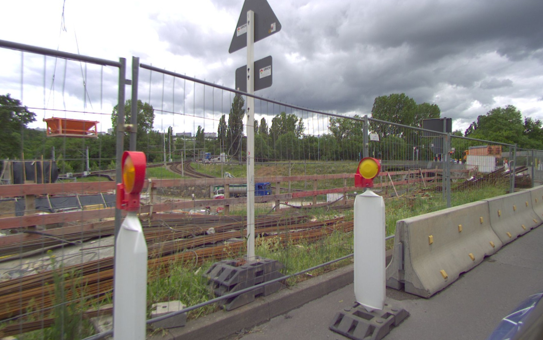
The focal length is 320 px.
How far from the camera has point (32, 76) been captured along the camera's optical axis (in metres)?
1.71

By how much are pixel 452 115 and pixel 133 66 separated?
11527 mm

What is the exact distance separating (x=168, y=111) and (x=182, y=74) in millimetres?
299

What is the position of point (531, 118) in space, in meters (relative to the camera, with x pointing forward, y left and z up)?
(81.06, -63.97, 12.22)

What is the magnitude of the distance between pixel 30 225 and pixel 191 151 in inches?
1630

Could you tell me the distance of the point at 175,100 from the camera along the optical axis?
2447mm

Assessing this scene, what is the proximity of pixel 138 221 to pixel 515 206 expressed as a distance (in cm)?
3057

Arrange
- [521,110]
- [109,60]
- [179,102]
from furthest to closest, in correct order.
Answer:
[521,110] → [179,102] → [109,60]

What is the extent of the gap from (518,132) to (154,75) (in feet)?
307

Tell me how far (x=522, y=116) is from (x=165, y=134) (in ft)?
327

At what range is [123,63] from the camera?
82.0 inches

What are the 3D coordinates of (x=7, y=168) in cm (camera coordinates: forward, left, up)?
(4052, 3493, 14)

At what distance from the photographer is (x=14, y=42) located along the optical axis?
1.65 metres

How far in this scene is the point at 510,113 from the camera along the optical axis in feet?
256

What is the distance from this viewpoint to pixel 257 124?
11.4ft

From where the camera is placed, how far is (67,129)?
19.9 m

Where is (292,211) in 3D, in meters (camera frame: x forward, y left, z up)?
(8.61, -0.56, -1.07)

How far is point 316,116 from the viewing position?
384 centimetres

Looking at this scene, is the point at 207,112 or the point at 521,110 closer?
the point at 207,112

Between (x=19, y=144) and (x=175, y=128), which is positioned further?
(x=19, y=144)

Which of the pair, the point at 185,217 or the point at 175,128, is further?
the point at 185,217

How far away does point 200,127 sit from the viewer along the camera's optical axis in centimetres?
253

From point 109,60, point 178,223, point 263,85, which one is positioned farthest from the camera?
point 178,223
